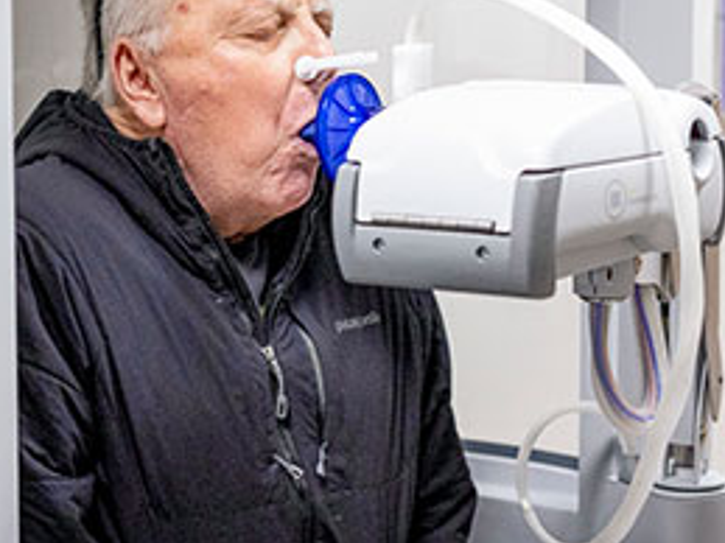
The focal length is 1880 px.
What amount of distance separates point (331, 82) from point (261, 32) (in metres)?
0.07

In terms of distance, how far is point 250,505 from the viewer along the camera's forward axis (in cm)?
147

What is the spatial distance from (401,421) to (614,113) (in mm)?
337

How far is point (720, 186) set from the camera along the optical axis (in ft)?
5.04

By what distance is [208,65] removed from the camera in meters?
1.49

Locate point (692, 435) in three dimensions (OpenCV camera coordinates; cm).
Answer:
(30, 15, 169)

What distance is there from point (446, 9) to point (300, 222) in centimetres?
22

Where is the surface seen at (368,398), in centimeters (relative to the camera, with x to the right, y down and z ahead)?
(0, 11, 157)

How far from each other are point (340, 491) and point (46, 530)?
0.28 meters

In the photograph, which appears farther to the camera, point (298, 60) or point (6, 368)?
point (298, 60)

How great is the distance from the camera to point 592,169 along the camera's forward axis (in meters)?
1.40

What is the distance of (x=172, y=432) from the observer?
144 cm

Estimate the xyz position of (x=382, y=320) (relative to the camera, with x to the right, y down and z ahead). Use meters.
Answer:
(0.02, 0.04, 1.59)

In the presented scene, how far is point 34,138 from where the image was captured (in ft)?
4.61

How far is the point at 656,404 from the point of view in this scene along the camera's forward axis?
1635mm

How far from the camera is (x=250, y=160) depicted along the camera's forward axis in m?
1.51

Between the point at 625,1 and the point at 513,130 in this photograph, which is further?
the point at 625,1

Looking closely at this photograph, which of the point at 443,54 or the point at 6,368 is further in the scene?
the point at 443,54

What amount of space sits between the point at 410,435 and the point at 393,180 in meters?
0.32

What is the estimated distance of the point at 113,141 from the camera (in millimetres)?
1458

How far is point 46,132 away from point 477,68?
0.39m
